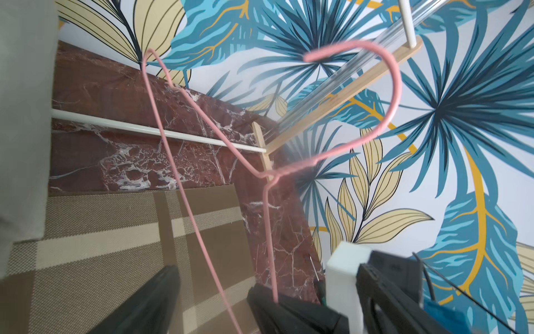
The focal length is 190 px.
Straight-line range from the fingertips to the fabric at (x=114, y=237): thirty-one centimetres.
